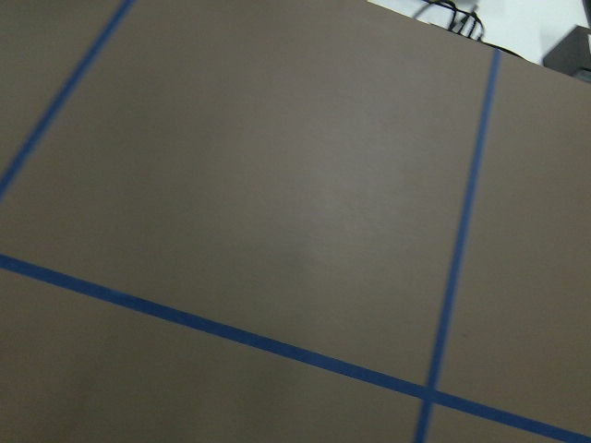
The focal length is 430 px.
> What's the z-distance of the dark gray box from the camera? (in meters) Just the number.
0.575
